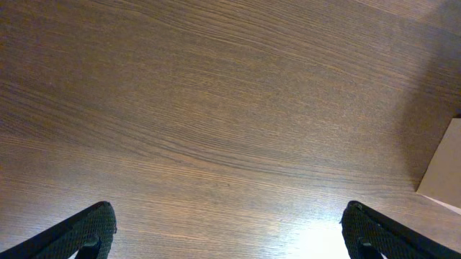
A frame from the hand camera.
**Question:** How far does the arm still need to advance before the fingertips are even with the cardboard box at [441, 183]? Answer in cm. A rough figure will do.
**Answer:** about 21 cm

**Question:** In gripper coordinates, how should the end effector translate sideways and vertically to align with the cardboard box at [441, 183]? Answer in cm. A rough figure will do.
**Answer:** right by 32 cm, then down by 16 cm

